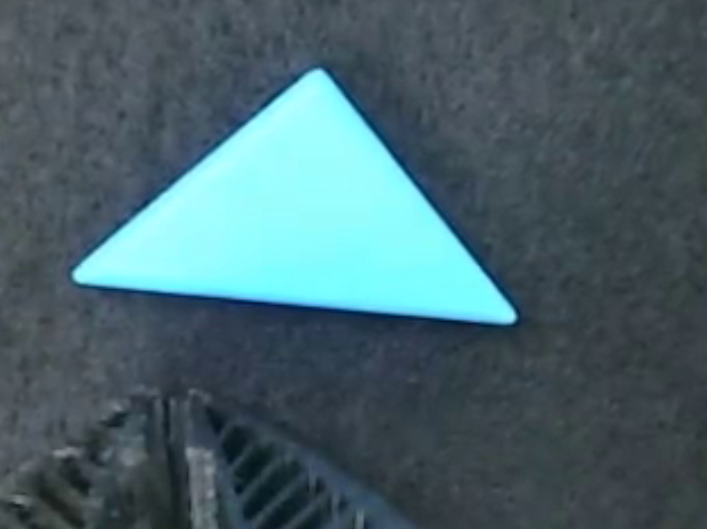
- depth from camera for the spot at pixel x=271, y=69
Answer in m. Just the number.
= 0.114
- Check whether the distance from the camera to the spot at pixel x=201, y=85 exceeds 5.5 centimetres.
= yes
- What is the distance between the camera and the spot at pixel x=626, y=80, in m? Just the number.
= 0.117
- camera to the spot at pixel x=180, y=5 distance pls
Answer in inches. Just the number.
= 4.4
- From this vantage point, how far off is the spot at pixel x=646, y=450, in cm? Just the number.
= 12.6
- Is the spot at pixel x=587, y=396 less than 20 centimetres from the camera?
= yes
